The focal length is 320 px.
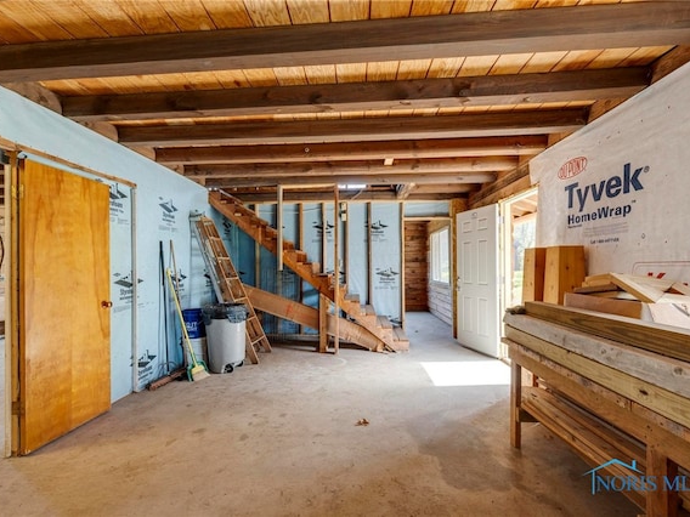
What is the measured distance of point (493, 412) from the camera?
9.74ft

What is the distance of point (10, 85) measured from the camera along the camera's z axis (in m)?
2.12

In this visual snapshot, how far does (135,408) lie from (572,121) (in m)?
4.74

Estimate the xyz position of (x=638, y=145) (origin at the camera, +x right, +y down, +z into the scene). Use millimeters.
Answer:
(1929, -750, 2193)

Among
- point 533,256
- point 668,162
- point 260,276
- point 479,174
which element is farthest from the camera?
point 260,276

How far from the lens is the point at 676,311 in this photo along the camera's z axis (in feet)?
4.98

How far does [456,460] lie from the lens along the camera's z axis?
2234 millimetres

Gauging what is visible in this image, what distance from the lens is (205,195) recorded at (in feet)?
16.4

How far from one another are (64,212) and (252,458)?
93.7 inches

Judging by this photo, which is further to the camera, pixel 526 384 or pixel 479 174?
pixel 479 174

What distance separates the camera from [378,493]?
1.91m

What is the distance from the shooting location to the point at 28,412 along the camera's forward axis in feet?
7.14

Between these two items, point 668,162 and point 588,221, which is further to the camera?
point 588,221

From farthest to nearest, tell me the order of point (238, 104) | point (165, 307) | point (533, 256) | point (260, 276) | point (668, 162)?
point (260, 276) → point (165, 307) → point (533, 256) → point (238, 104) → point (668, 162)

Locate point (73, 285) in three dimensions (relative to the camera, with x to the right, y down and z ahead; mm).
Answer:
(-2233, 224, 2520)

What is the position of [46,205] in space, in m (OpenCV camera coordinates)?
(-2.25, -0.40, 2.31)

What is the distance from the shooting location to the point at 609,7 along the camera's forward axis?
65.8 inches

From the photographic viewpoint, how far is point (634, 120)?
2237mm

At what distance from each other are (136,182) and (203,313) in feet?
5.51

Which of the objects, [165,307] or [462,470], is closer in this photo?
[462,470]

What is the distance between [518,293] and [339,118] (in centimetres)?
492

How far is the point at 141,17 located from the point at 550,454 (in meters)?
3.80

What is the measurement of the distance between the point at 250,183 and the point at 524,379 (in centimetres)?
433
